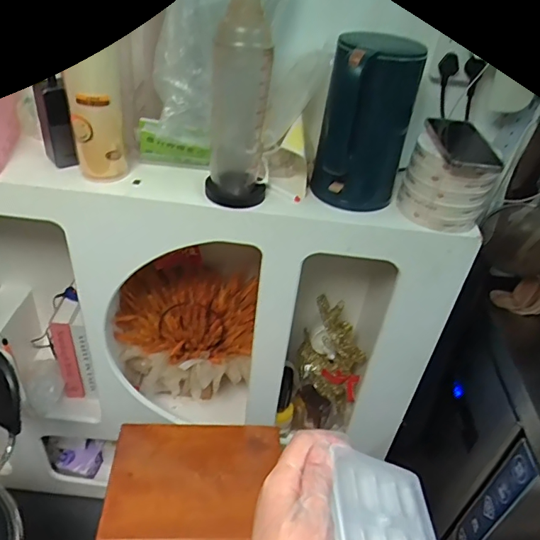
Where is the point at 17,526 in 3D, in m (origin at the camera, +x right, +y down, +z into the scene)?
(-0.456, 0.464, 0.865)

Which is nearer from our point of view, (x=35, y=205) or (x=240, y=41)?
(x=240, y=41)

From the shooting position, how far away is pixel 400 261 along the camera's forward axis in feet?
2.680

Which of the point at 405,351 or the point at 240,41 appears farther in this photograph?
the point at 405,351

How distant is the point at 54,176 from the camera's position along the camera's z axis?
0.819 metres

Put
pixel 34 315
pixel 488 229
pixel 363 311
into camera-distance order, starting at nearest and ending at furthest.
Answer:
pixel 488 229, pixel 363 311, pixel 34 315

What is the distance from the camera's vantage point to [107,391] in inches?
42.43

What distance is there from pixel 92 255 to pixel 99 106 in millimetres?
273

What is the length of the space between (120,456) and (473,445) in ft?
2.414

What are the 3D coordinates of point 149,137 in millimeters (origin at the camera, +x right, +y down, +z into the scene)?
(-208, -228, 825)

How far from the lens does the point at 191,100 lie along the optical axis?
0.756 m

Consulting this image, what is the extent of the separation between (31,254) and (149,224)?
0.556 m

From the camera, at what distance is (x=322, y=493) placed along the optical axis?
0.314 metres

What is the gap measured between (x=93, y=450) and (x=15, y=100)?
3.330ft

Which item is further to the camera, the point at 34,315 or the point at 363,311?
the point at 34,315

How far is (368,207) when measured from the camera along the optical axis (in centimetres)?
81.8

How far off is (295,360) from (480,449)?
0.491m

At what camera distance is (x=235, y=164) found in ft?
2.531

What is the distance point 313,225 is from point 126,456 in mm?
547

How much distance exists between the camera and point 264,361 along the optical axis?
1.005 metres

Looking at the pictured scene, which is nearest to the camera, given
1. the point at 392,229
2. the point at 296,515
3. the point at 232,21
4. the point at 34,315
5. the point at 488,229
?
the point at 296,515

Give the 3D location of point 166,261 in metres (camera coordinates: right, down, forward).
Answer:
(-0.239, -0.019, 1.108)

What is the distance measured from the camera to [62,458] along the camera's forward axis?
4.700 ft
